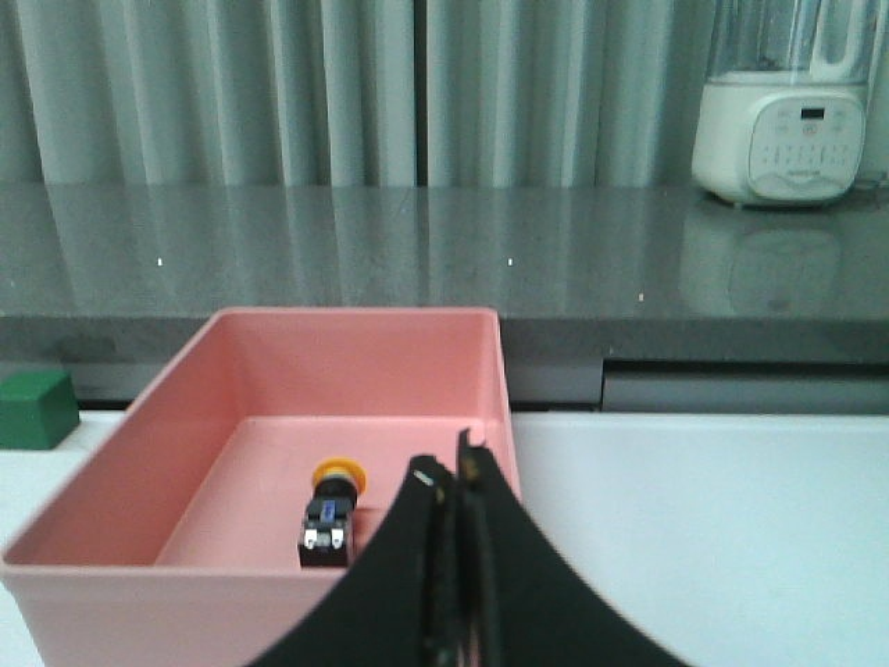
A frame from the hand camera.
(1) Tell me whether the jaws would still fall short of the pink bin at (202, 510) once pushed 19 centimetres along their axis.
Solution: yes
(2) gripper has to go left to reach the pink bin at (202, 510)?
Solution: yes
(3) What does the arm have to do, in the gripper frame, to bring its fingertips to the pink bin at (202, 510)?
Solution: 17.5 centimetres to the left, 23.0 centimetres down and 31.1 centimetres forward
